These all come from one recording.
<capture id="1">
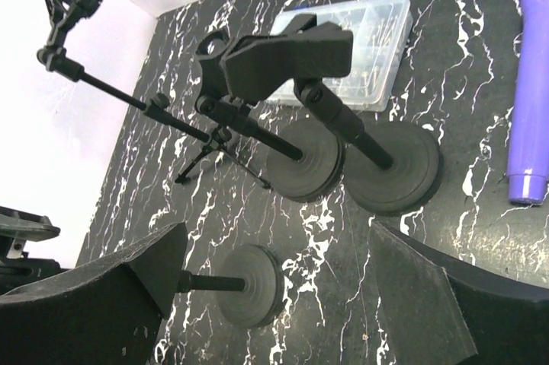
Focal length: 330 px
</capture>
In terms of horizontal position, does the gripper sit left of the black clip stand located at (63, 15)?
No.
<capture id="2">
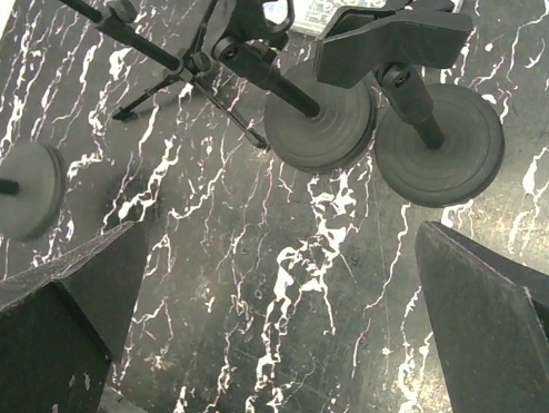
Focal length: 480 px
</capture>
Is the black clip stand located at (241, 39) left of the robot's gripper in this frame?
Yes.
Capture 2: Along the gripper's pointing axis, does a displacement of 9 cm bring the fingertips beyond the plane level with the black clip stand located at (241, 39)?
No.
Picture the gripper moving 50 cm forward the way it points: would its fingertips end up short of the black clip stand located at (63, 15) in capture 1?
No.
